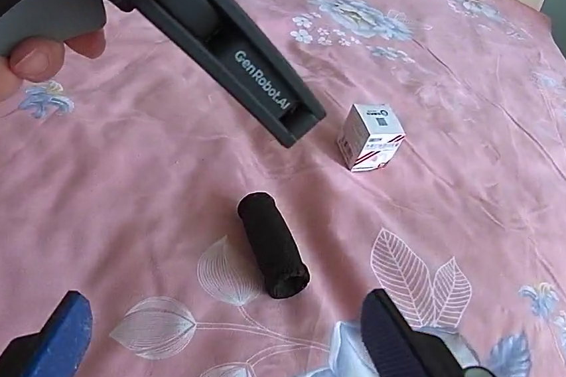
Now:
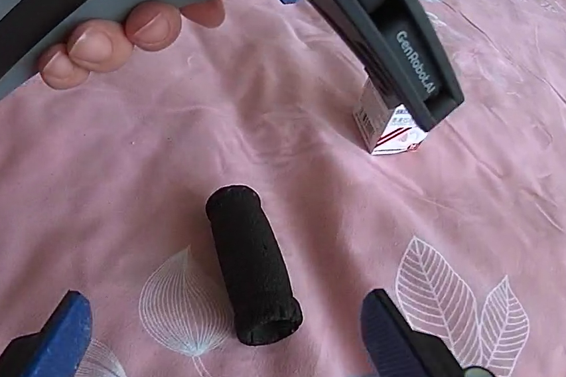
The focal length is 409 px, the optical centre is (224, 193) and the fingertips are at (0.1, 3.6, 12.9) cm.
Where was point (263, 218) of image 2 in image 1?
[278, 214]
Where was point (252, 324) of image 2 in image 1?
[276, 282]
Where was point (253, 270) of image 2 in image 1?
[274, 249]
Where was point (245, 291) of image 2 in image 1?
[269, 262]
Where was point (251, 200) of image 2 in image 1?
[269, 202]
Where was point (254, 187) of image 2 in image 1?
[270, 193]
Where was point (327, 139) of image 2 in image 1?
[318, 160]
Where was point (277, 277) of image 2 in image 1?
[290, 251]
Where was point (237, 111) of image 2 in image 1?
[250, 140]
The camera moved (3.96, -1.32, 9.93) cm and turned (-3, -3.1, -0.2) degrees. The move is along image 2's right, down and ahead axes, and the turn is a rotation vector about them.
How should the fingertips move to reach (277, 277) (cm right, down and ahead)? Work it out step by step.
Match in image 1: (290, 251)
Lens distortion: small
With the camera's turn undone = (290, 251) rotated by (3, 3.1, 0.2) degrees = (312, 230)
Shift in y = 230 - 277 = -47 px
Pixels from centre = 230 - 193 = 37 px
Depth = (focal length * move down - pixels from centre * move ahead) / shift = (409 * (-1.32) - 37 * 9.93) / (-47) = (-539.88 - 367.41) / (-47) = -907.29 / (-47) = 19.3 cm
Right of the camera = (x - centre x) * depth / focal length = (277 - 224) * 19.3 / 409 = 2.5 cm
Down from the camera = (y - centre y) * depth / focal length = (277 - 193) * 19.3 / 409 = 4.0 cm
Offset = (right, down, depth) - fingertips = (2.5, 4.0, 19.3) - (0.1, 3.6, 12.9) = (2.4, 0.4, 6.4) cm
Between the fingers? no
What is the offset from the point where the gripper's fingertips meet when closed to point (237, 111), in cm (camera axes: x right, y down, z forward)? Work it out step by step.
Match in image 1: (250, 140)
Lens distortion: small
With the camera's turn undone = (250, 140) rotated by (3, 3.1, 0.2) degrees = (273, 118)
Shift in x = 273 - 237 = 36 px
Pixels from centre = 273 - 224 = 49 px
Depth = (focal length * move right - pixels from centre * move ahead) / shift = (409 * 3.96 - 49 * 9.93) / 36 = (1619.64 - 486.57) / 36 = 1133.07 / 36 = 31.5 cm
Right of the camera = (x - centre x) * depth / focal length = (237 - 224) * 31.5 / 409 = 1.0 cm
Down from the camera = (y - centre y) * depth / focal length = (111 - 193) * 31.5 / 409 = -6.3 cm
Offset = (right, down, depth) - fingertips = (1.0, -6.3, 31.5) - (0.1, 3.6, 12.9) = (0.9, -9.9, 18.6) cm
Between the fingers? no
